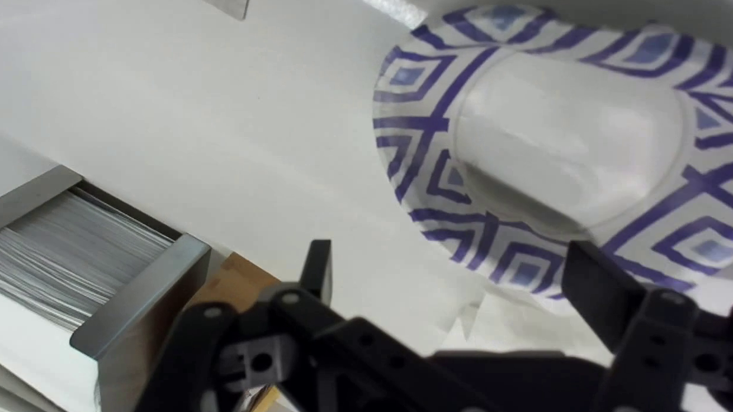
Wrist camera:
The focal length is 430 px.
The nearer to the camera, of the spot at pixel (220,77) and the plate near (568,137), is the plate near (568,137).
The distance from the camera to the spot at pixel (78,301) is 0.28 metres.
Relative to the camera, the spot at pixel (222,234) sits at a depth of 0.33 metres.
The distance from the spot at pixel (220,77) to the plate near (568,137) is 0.20 metres.
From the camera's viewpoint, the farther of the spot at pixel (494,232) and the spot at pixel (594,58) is the spot at pixel (494,232).
